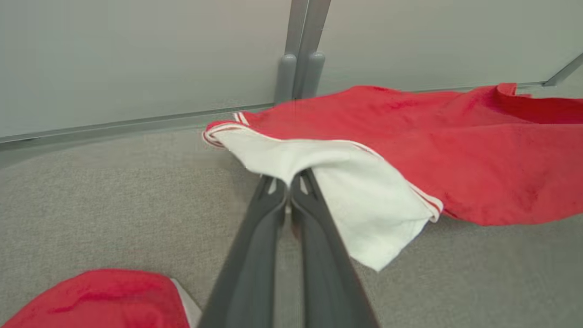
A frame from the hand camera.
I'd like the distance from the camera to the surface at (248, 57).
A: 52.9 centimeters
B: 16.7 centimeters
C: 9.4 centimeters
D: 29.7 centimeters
A
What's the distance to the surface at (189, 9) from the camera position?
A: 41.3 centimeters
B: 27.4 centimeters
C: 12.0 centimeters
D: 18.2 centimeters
A
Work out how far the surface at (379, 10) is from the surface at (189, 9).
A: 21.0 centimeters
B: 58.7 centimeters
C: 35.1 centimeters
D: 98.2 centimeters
C
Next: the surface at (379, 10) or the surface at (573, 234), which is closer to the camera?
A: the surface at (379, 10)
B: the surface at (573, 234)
B
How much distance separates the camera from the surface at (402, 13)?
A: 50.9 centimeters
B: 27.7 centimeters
A
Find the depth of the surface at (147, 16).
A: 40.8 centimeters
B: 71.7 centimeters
A
